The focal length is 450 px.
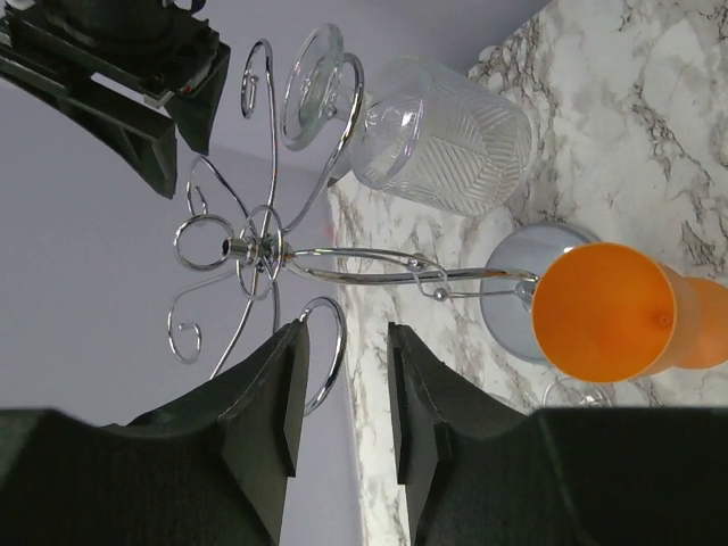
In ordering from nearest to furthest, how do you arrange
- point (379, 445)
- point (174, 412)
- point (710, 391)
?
1. point (174, 412)
2. point (710, 391)
3. point (379, 445)

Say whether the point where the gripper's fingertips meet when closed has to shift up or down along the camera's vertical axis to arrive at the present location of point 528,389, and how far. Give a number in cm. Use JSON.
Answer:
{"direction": "down", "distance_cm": 9.9}

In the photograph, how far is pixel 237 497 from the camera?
0.073 metres

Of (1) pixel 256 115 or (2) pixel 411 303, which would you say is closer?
(2) pixel 411 303

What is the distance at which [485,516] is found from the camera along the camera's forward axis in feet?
0.162

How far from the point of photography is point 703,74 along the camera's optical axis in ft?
1.225

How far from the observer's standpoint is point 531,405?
465 millimetres

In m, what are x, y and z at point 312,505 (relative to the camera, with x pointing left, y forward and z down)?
(0.079, 0.633, 0.324)

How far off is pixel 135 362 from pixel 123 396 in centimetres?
4.3

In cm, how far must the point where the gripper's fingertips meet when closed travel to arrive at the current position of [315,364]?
57.6

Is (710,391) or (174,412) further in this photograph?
(710,391)

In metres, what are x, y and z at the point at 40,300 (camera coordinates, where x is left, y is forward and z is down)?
(0.380, 0.512, 0.026)

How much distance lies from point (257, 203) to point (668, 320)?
59.9 centimetres

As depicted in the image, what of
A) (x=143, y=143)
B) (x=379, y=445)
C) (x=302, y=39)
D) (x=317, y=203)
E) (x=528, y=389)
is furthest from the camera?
(x=317, y=203)

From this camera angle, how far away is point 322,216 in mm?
810

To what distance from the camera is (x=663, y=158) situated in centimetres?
39.0

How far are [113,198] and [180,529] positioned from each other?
0.642 meters

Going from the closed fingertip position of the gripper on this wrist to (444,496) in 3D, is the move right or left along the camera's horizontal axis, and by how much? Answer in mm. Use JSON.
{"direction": "right", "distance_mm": 17}

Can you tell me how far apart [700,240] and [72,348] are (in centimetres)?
64.9

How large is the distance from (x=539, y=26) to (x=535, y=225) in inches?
9.28

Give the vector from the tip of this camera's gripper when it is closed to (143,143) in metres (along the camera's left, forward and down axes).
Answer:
(0.136, 0.134, -0.105)

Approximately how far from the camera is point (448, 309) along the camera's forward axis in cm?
57.0

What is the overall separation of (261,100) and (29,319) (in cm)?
40.8

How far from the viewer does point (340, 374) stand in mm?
723

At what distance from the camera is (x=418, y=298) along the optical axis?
615mm

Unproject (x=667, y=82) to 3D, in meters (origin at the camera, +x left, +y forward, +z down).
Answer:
(-0.268, 0.394, -0.175)

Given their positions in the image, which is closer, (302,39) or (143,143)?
(143,143)
